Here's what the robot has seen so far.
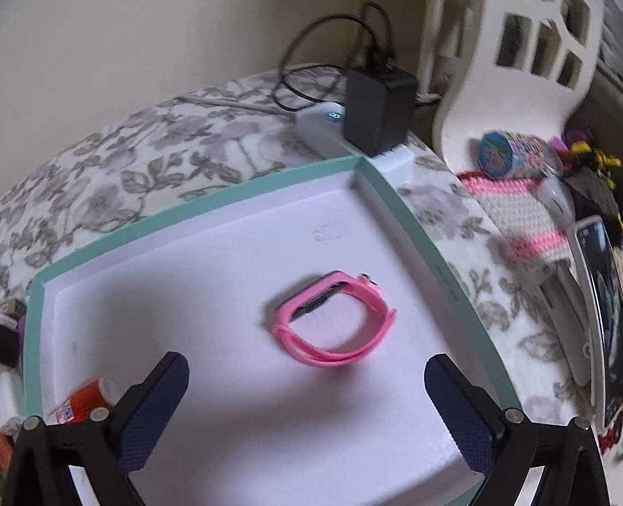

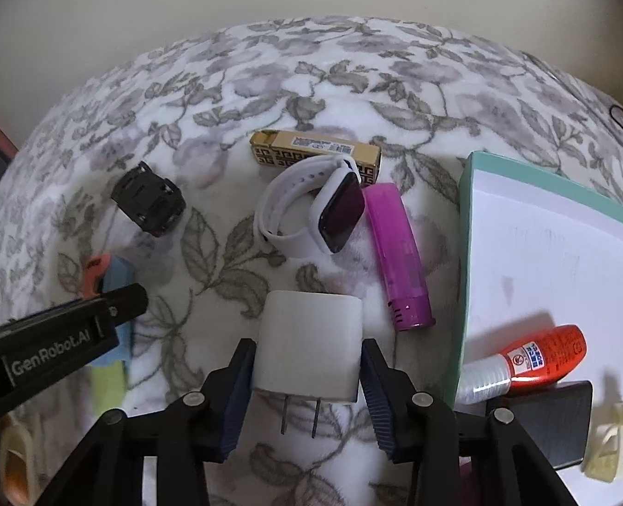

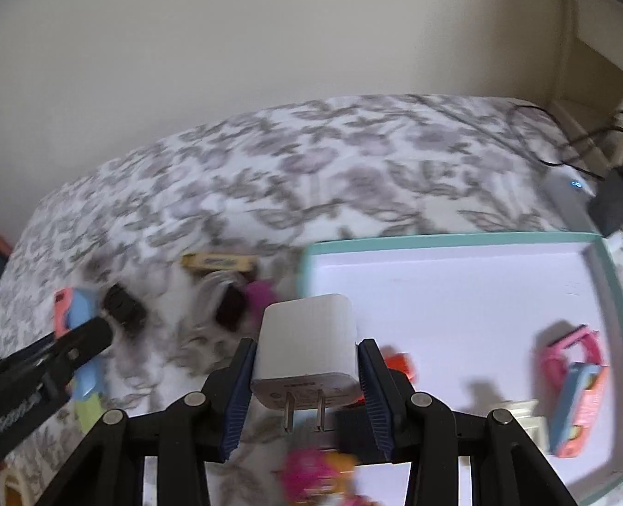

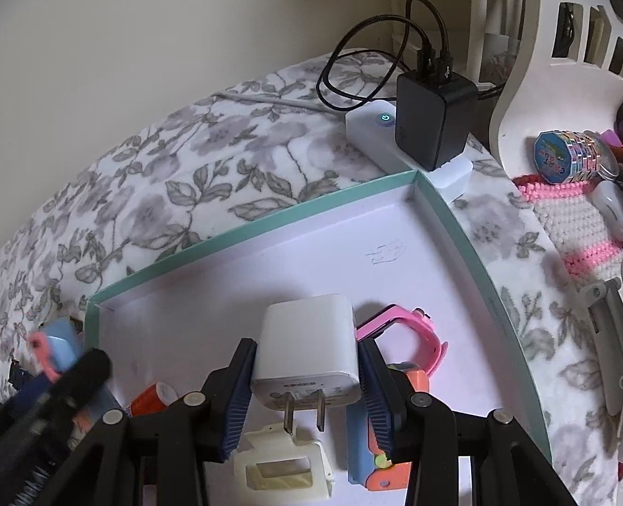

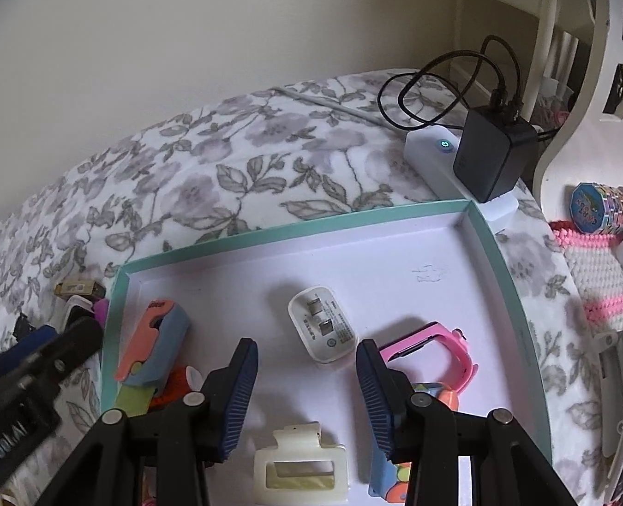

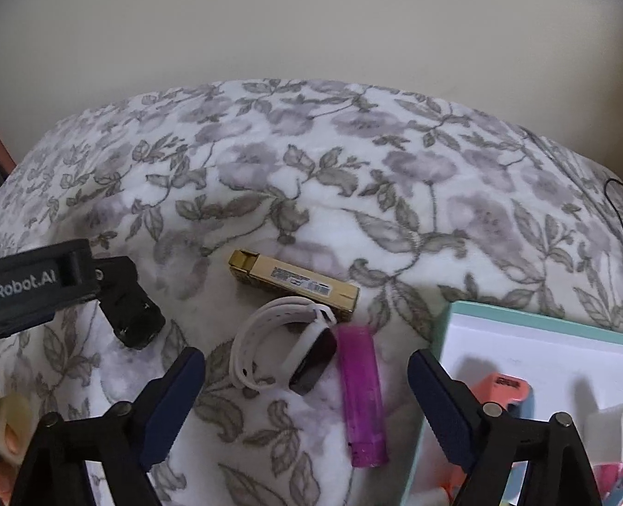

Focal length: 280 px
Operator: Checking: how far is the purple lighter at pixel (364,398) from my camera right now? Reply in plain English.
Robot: The range from the camera to the purple lighter at pixel (364,398) is 135 mm.
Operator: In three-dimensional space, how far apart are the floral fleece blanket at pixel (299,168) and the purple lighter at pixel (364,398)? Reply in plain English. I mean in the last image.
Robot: The distance of the floral fleece blanket at pixel (299,168) from the purple lighter at pixel (364,398) is about 188 mm.
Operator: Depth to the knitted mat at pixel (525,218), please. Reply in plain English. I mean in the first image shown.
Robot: The knitted mat at pixel (525,218) appears at a camera distance of 240 mm.
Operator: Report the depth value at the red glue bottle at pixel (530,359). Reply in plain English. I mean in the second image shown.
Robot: The distance between the lens and the red glue bottle at pixel (530,359) is 91 mm.
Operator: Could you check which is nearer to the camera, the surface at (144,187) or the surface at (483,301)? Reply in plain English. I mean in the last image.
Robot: Weighing the surface at (144,187) against the surface at (483,301) for camera distance, the nearer is the surface at (483,301).
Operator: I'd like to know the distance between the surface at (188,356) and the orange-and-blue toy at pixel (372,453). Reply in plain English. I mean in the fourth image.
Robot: The surface at (188,356) and the orange-and-blue toy at pixel (372,453) are 141 mm apart.
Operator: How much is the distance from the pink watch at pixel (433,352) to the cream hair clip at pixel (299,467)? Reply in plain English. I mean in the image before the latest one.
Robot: Straight-line distance, the pink watch at pixel (433,352) to the cream hair clip at pixel (299,467): 111 mm.
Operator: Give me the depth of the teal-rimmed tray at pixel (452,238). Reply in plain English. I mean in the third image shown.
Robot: Looking through the camera, the teal-rimmed tray at pixel (452,238) is about 205 mm away.
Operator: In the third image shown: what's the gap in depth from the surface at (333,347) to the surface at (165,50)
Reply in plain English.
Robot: The extra depth of the surface at (165,50) over the surface at (333,347) is 246 mm.
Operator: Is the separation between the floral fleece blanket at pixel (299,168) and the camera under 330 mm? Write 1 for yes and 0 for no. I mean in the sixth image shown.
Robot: 1
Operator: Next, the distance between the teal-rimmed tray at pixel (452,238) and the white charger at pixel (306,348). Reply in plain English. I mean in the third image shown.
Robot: The 3D distance between the teal-rimmed tray at pixel (452,238) and the white charger at pixel (306,348) comes to 159 mm.
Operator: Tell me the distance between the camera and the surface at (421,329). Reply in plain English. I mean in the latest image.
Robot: Along the camera's viewing axis, the surface at (421,329) is 162 mm out.
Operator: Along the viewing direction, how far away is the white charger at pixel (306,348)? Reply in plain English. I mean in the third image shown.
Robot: Along the camera's viewing axis, the white charger at pixel (306,348) is 103 mm out.
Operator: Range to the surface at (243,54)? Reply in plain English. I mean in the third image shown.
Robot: The surface at (243,54) lies at roughly 369 mm from the camera.
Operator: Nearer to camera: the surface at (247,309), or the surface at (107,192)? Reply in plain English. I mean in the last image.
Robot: Looking at the surface at (247,309) and the surface at (107,192), what sits nearer the lens is the surface at (247,309).
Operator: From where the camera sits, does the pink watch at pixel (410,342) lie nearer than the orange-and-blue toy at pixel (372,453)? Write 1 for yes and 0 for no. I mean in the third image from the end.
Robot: 0
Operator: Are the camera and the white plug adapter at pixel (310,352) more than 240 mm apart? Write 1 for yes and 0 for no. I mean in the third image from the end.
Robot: 0
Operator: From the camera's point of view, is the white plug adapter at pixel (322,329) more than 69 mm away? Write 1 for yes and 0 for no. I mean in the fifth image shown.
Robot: 1
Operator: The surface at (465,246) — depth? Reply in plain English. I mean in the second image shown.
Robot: The surface at (465,246) has a depth from the camera of 116 mm.
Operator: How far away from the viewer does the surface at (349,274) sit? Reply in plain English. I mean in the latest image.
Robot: The z-distance from the camera to the surface at (349,274) is 184 mm.
